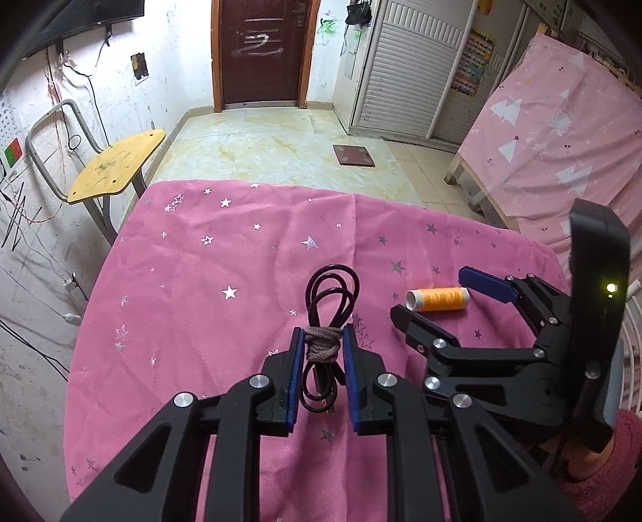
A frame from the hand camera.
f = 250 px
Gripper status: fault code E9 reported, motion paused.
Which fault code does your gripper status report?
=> The gripper status reports fault code E9.
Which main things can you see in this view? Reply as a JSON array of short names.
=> ["bundled black cable", "thread spool", "star-patterned cloth", "chair", "door", "floor mat", "wall-mounted screen", "black gripper arms"]
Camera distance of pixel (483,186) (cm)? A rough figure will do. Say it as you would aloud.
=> one hundred twenty-six centimetres
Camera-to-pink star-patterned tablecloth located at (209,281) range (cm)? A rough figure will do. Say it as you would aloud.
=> seventeen centimetres
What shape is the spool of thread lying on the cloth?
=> Roughly cylindrical
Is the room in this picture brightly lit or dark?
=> Brightly lit
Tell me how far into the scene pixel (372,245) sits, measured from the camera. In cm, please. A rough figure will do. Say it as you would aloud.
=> twenty-one centimetres
